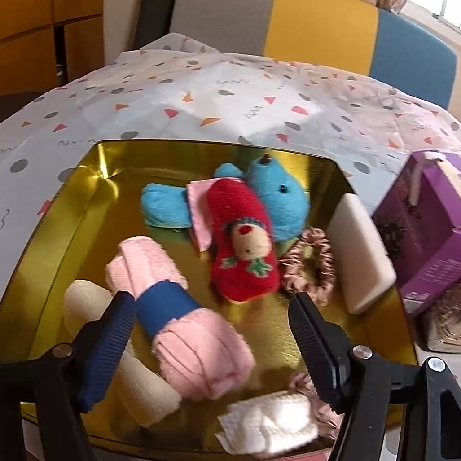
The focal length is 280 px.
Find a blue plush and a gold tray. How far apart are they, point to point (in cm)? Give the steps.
Blue plush: at (276, 195), depth ~ 22.9 cm
Gold tray: at (51, 231), depth ~ 21.1 cm
Gap in the image plane ~ 19.6 cm
Depth gap = 22.9 - 21.1 = 1.8 cm
Distance = sqrt(gap in the image plane**2 + depth gap**2) = sqrt(19.6**2 + 1.8**2) = 19.7 cm
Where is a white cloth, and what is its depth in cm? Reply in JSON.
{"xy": [271, 424], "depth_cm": 11.6}
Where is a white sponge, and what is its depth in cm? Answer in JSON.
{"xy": [359, 249], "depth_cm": 20.5}
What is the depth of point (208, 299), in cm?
21.7
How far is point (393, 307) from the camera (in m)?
0.17
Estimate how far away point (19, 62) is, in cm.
74.5
